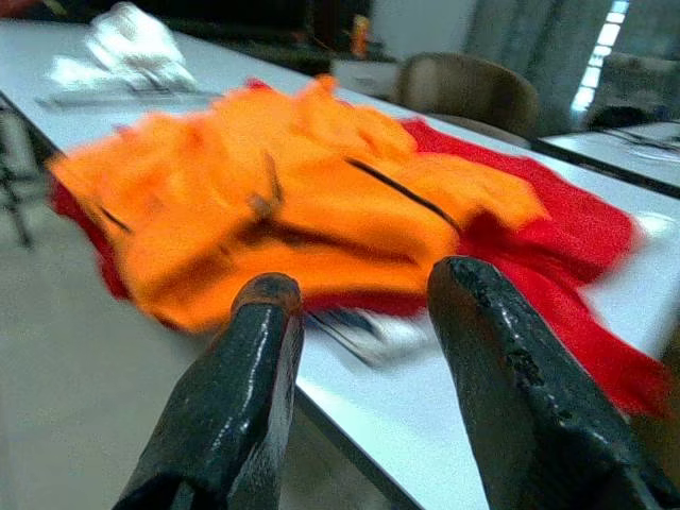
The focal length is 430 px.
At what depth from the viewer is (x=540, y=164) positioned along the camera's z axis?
65.0cm

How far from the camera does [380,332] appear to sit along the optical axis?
26.3cm

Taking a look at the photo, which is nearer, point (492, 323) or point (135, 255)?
point (492, 323)

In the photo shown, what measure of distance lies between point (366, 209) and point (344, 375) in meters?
0.11

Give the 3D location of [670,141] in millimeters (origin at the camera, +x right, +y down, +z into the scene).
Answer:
(802, -260, 1036)

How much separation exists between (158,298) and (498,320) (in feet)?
0.82

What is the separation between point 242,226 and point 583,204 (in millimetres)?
402

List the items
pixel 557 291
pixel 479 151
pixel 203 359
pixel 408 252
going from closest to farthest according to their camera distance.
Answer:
pixel 203 359 < pixel 408 252 < pixel 557 291 < pixel 479 151

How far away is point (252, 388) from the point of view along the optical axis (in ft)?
0.20

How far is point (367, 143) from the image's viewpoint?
1.577ft

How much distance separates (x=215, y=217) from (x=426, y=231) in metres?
0.14

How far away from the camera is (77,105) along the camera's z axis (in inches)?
26.00

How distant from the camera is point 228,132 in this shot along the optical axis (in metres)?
0.36

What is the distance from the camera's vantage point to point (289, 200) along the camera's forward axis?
0.979ft

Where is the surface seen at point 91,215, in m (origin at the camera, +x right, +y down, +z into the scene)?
(-0.195, -0.027, 0.337)

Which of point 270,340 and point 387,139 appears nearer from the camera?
point 270,340

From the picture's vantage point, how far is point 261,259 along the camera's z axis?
0.981 feet

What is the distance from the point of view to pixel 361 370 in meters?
0.27

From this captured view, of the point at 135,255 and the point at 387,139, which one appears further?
the point at 387,139

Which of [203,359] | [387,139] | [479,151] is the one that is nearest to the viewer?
[203,359]

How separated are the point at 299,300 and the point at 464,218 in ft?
0.72

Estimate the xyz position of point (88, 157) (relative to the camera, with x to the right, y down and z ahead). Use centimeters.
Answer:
(-22.4, -8.2, 38.3)
